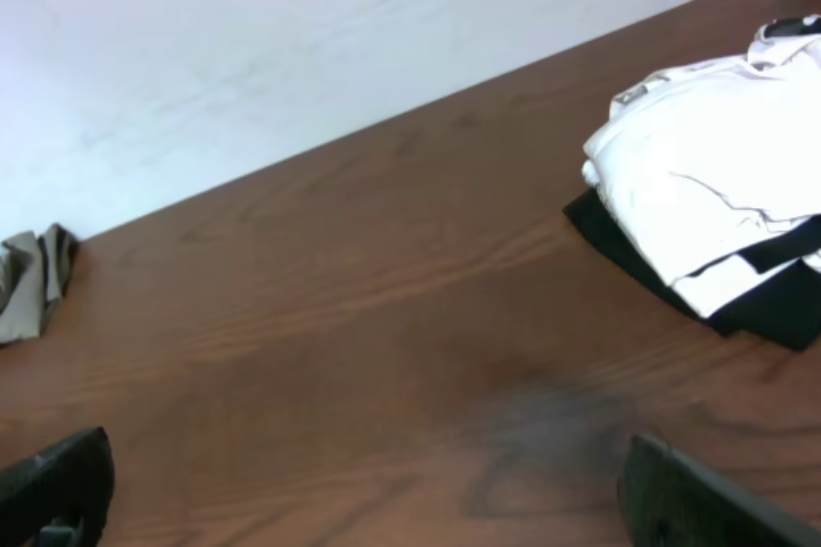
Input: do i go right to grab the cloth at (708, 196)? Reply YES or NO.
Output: YES
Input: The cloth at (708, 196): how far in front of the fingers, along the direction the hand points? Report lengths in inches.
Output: 10.3
